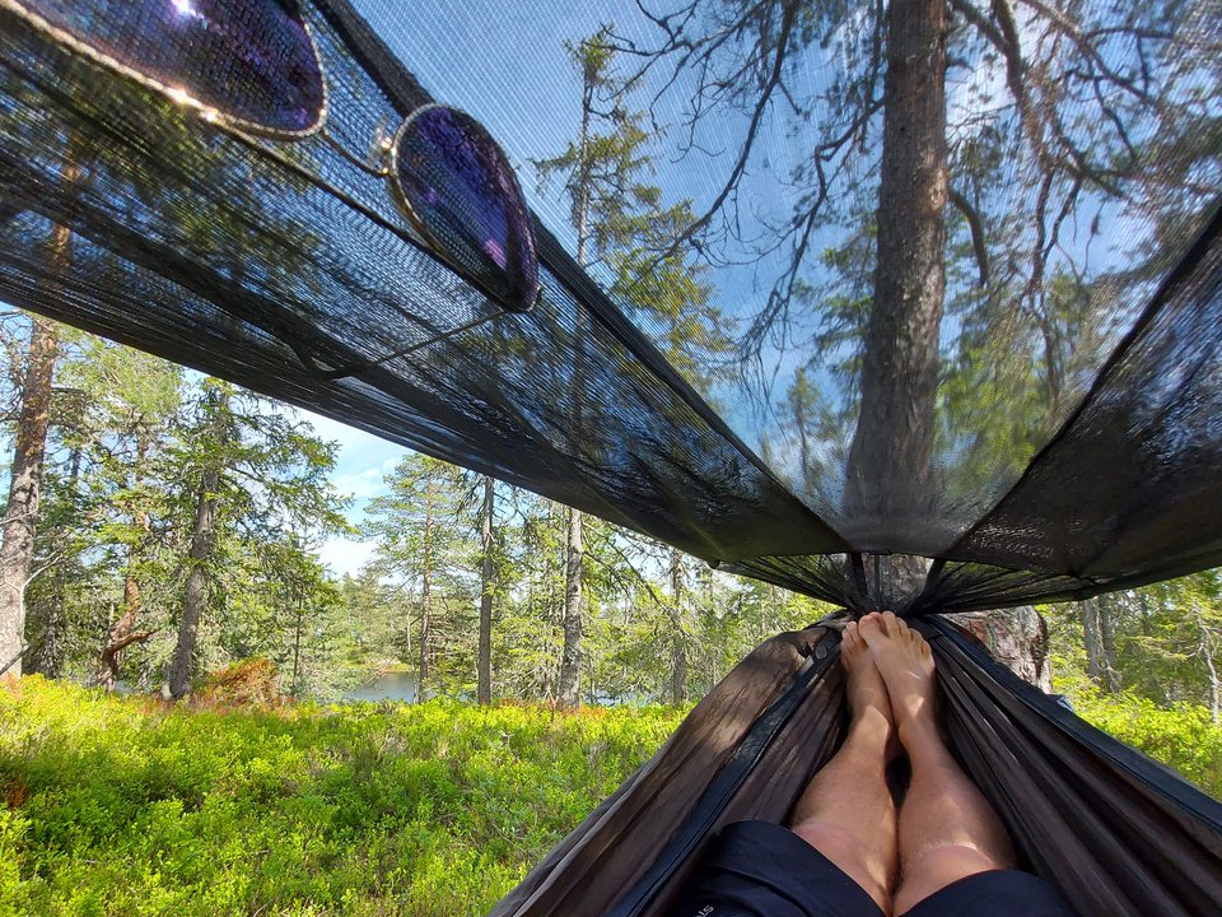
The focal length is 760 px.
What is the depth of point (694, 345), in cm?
23.7
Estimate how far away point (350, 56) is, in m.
0.172
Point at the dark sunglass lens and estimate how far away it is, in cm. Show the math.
Pixel: (467, 201)
Edge pixels: (416, 112), (528, 307)
Span in the image = sqrt((528 - 416)**2 + (307 - 112)**2) = 225 px
Real span ~ 5.8 cm
Distance from the camera = focal length * real span / span in the image = 760 * 5.8 / 225 = 19.6 cm
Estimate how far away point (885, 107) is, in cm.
18.5
